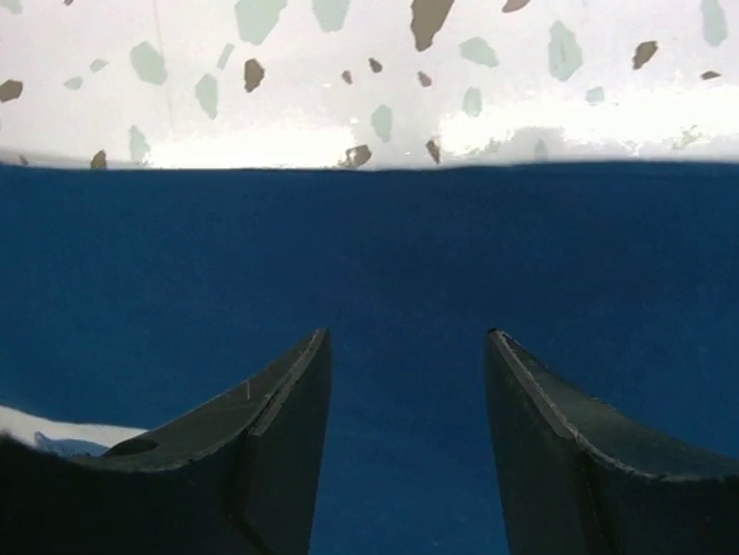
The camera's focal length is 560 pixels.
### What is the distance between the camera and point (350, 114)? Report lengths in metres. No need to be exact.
0.22

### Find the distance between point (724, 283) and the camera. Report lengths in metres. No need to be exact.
0.20

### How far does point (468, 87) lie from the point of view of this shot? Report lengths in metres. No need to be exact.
0.21

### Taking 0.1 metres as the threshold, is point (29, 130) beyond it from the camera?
yes

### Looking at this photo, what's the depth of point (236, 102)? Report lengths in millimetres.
230

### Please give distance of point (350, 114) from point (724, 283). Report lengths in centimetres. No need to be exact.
15

